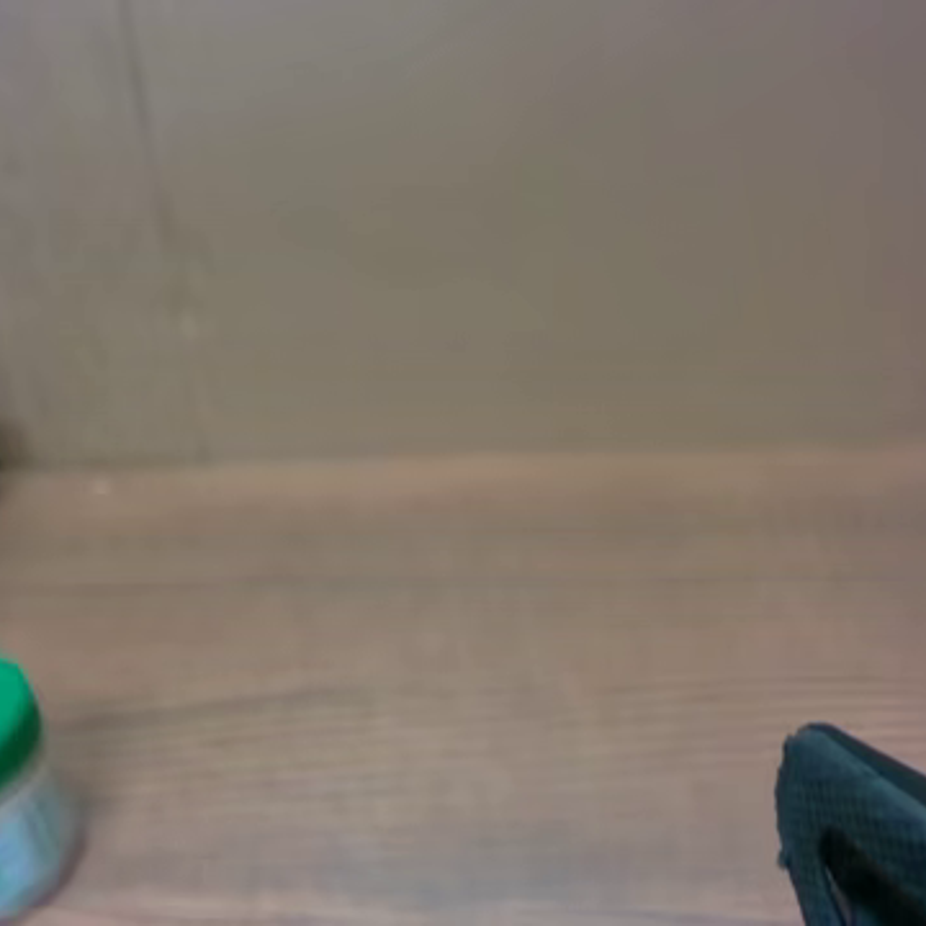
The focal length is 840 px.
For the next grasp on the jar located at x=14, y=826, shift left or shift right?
That's left.
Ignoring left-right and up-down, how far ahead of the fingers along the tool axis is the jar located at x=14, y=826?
About 15.4 cm along the axis.
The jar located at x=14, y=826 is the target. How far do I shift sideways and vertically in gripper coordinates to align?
You'd move 13.9 cm left and 18.4 cm down.
